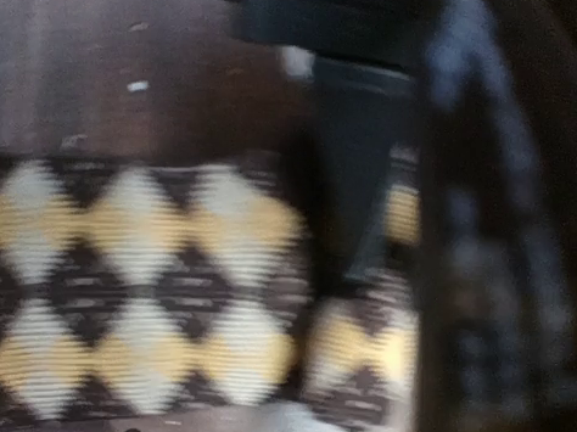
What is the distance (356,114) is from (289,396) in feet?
0.299

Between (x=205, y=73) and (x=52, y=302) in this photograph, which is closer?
(x=52, y=302)

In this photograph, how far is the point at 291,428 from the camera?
0.411 ft

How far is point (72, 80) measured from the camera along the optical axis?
112mm

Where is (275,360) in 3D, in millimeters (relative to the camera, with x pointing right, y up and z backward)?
(-4, -44, -119)

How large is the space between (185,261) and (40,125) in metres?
0.062

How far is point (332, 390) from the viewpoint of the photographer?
0.114m

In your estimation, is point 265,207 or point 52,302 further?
point 265,207

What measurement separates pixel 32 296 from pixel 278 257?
0.245 ft

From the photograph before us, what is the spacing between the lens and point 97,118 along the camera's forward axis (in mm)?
115

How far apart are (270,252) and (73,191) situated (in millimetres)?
62

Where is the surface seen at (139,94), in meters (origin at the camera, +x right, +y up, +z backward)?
(-0.047, 0.038, -0.120)

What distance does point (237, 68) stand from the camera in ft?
0.434

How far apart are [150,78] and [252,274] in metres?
0.070

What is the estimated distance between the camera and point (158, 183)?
0.118m

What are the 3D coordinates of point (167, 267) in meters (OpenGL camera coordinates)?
(-0.035, -0.014, -0.114)

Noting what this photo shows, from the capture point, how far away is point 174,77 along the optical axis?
0.125 meters

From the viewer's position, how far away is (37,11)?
109 mm

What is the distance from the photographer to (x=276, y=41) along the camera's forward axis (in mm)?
66

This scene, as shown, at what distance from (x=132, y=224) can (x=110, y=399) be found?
51 mm
